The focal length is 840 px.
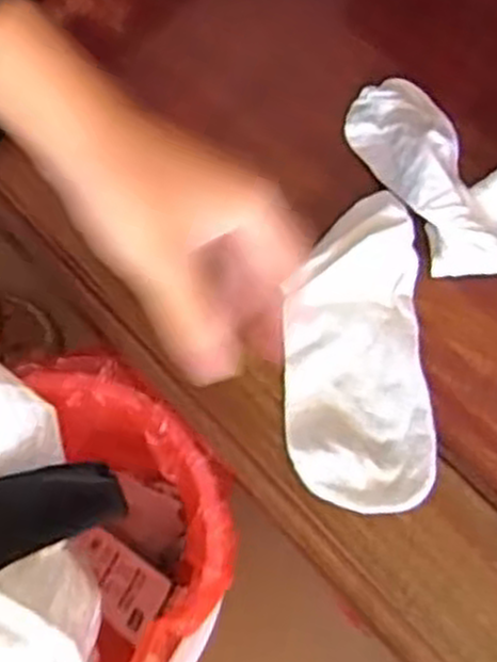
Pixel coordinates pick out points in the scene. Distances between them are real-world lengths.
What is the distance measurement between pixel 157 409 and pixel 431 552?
0.24 meters

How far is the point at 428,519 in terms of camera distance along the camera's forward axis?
449 millimetres

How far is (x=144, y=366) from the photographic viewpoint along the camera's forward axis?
0.49m

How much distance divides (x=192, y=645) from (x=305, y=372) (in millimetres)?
208

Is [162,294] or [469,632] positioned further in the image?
[469,632]

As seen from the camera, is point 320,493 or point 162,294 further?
point 320,493

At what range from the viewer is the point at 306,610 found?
0.79 meters

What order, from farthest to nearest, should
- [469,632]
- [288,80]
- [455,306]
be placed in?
1. [288,80]
2. [455,306]
3. [469,632]

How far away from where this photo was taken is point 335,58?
53.6 cm

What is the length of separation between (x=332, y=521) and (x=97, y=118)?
0.25 meters

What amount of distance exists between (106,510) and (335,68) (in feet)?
1.01

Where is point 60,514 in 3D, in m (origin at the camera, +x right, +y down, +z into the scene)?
(-0.082, 0.079, 0.388)

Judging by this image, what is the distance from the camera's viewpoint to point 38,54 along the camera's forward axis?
292 millimetres

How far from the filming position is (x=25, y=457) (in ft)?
1.28

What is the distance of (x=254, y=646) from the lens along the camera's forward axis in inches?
31.36

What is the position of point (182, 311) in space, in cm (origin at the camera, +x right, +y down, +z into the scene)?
(-2.5, -0.8, 32.9)

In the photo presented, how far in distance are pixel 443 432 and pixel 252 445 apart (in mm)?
105

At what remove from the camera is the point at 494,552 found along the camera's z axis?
1.458 feet

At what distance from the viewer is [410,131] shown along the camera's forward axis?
1.610ft

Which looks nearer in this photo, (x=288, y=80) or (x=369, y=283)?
(x=369, y=283)

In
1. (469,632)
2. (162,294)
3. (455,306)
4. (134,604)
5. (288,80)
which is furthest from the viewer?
(134,604)

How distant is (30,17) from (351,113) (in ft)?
0.88

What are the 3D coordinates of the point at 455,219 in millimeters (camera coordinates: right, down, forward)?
(117, -63, 466)
